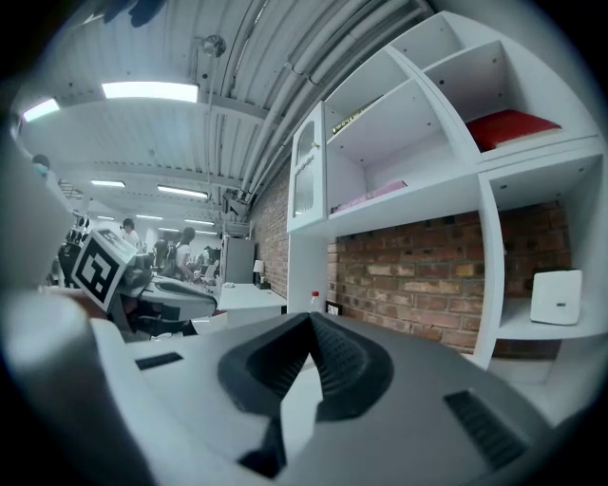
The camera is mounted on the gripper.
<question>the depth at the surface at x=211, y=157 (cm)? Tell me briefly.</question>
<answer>From where the picture was taken, the surface at x=211, y=157 is about 215.3 cm away.</answer>
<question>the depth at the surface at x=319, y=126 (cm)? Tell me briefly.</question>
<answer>From where the picture was taken, the surface at x=319, y=126 is about 53.2 cm away.</answer>
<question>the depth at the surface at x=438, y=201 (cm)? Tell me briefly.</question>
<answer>From where the picture was taken, the surface at x=438, y=201 is about 26.3 cm away.</answer>
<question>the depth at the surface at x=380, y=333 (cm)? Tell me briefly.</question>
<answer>From where the picture was taken, the surface at x=380, y=333 is about 6.8 cm away.</answer>
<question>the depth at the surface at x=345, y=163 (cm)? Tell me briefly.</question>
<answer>From where the picture was taken, the surface at x=345, y=163 is about 55.7 cm away.</answer>
